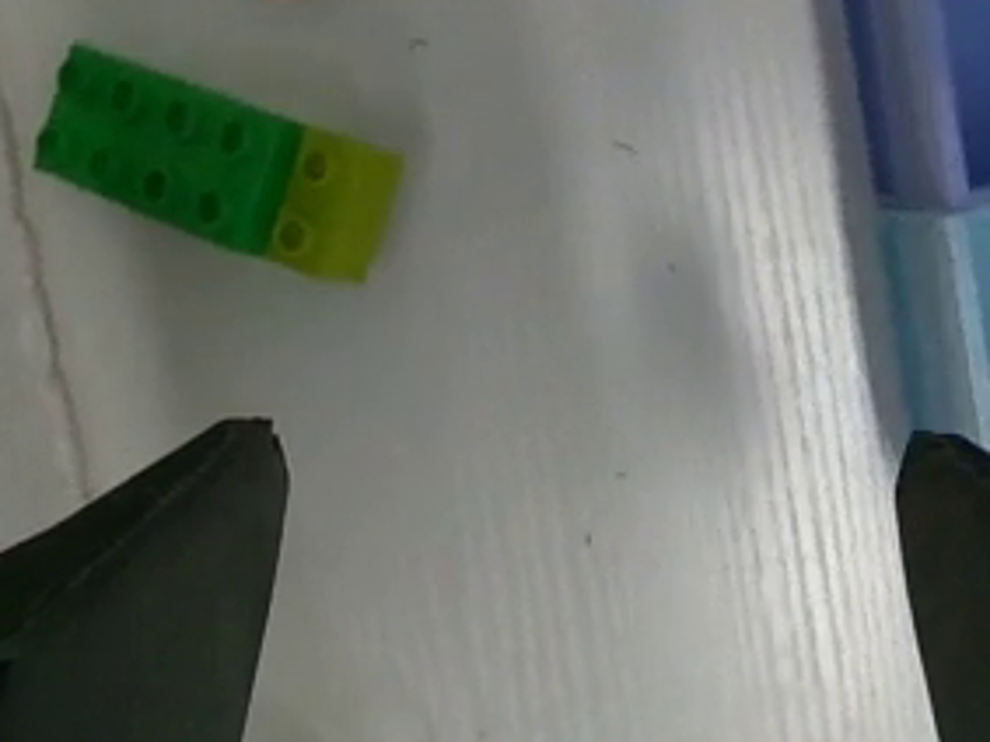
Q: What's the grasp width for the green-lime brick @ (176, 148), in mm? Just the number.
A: 30
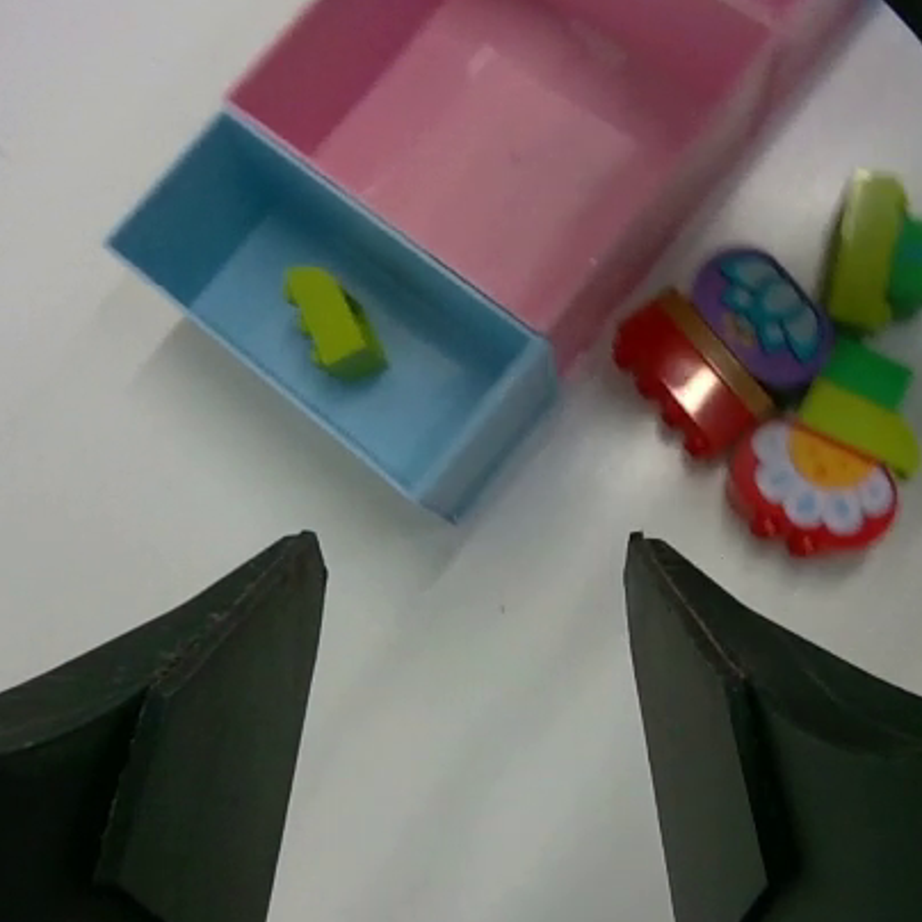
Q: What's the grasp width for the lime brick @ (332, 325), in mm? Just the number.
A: 27
